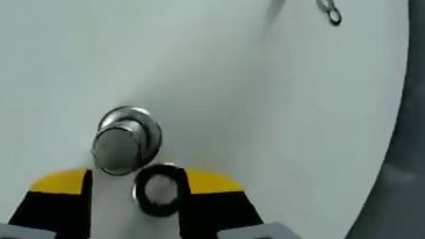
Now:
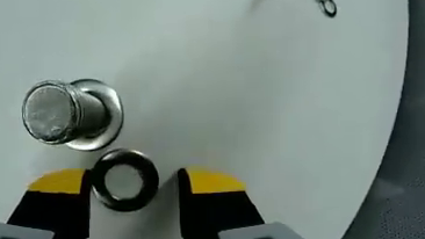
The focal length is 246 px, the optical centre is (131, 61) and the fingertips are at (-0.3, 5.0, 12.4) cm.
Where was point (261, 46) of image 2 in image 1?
[273, 61]
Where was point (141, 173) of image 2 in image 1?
[171, 181]
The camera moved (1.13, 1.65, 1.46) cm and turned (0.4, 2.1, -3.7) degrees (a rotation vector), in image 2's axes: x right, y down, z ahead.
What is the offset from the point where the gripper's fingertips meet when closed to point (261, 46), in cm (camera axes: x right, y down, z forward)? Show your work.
Match in image 1: (273, 61)
Lens distortion: too large to triangulate
Estimated depth ≈ 13.8 cm
Right of the camera ≈ 8.1 cm
Down from the camera ≈ -0.9 cm
From the fingertips = (right, down, depth) - fingertips = (8.1, -0.9, 13.8) - (-0.3, 5.0, 12.4) = (8.4, -5.9, 1.4) cm
If I closed now, would that point be between the fingertips? no
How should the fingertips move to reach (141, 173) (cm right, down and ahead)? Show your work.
Match in image 1: (171, 181)
Lens distortion: too large to triangulate
Estimated depth ≈ 12.3 cm
Right of the camera ≈ 0.5 cm
Down from the camera ≈ 6.1 cm
From the fingertips = (right, down, depth) - fingertips = (0.5, 6.1, 12.3) - (-0.3, 5.0, 12.4) = (0.8, 1.1, -0.1) cm
If I closed now, would that point be between the fingertips? maybe
